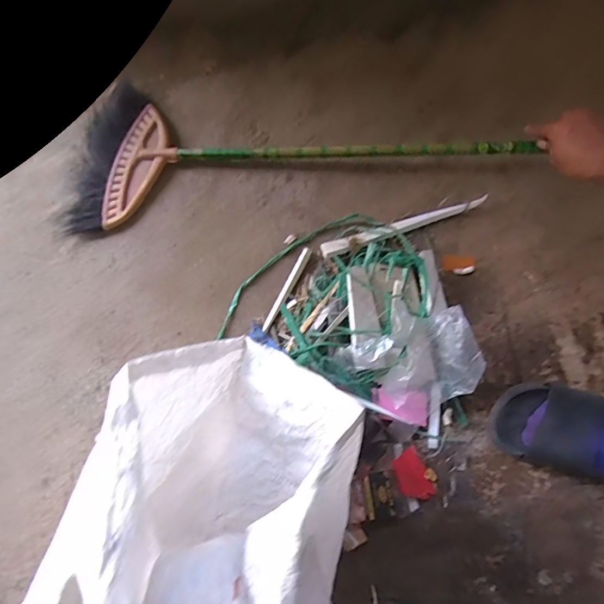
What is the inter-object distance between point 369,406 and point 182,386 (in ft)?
0.878

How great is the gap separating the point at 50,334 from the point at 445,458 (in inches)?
25.68

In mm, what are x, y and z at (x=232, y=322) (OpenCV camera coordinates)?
(-112, 33, 664)

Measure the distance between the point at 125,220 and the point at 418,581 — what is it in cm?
72.0

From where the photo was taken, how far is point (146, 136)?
70.3cm

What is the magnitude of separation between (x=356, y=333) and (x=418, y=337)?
0.092m

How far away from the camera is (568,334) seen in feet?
2.098

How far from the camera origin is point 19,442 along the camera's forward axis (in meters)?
0.644

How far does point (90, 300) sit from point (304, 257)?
1.181 feet

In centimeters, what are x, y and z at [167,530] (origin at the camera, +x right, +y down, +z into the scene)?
(-19.5, 33.3, 60.1)

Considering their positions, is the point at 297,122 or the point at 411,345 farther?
the point at 297,122

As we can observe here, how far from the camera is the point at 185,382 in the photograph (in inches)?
20.25

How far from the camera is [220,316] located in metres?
0.678

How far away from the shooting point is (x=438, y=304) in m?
0.649

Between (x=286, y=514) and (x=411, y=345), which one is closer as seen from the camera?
(x=286, y=514)

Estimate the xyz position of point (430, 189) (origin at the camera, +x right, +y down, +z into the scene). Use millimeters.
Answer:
(210, -184, 675)

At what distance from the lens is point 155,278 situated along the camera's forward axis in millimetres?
677

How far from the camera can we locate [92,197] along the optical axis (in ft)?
2.262

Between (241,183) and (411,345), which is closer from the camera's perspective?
(411,345)

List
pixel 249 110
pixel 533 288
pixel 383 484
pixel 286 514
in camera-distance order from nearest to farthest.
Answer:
1. pixel 286 514
2. pixel 383 484
3. pixel 533 288
4. pixel 249 110

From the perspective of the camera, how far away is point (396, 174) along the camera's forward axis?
67.3 centimetres

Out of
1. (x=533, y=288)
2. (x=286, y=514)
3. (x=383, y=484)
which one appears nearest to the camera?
(x=286, y=514)

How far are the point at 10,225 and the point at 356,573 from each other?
0.783 metres
